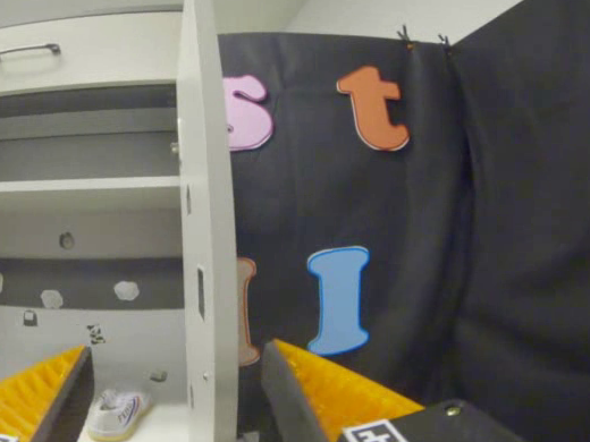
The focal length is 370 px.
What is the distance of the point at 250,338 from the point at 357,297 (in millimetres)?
287

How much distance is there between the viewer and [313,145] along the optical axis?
0.899m

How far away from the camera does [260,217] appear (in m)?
0.836

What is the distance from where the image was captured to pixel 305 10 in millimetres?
2257

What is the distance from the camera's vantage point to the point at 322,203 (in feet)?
2.894

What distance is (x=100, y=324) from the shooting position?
64.2 centimetres

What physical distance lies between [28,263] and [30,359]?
0.248 meters

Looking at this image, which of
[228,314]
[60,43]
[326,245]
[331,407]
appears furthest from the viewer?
[326,245]

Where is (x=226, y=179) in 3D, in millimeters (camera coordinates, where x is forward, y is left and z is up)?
(210, 40, 28)

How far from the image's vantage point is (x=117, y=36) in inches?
17.53

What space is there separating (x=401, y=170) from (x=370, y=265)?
303 mm

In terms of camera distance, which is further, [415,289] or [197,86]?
[415,289]

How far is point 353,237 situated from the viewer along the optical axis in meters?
0.906

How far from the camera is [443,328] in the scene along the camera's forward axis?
1.011m

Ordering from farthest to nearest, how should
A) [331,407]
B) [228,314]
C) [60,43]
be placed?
[60,43] → [228,314] → [331,407]

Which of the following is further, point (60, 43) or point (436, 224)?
point (436, 224)

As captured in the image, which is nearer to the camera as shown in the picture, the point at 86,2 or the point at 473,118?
the point at 473,118

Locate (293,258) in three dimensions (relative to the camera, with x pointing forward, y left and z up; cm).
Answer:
(84.8, 0.1, -9.9)

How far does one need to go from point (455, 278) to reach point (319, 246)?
0.482 metres

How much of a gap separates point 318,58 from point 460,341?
102.7 centimetres

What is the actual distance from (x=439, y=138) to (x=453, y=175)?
12.6 cm

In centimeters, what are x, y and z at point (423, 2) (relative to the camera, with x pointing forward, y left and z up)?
(129.7, -66.7, 102.9)

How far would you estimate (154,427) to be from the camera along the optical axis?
501 millimetres
